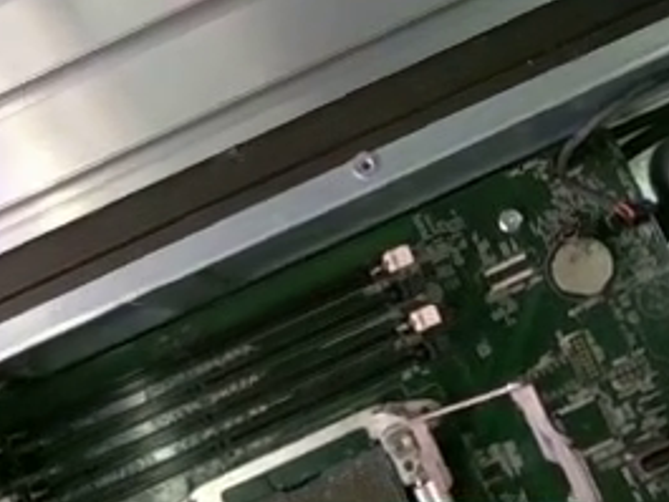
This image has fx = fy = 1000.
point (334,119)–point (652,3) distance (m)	0.06
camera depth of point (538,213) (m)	0.33
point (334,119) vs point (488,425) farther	point (488,425)
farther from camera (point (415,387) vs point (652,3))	point (415,387)
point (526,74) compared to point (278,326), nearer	point (526,74)
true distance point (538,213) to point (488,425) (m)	0.07
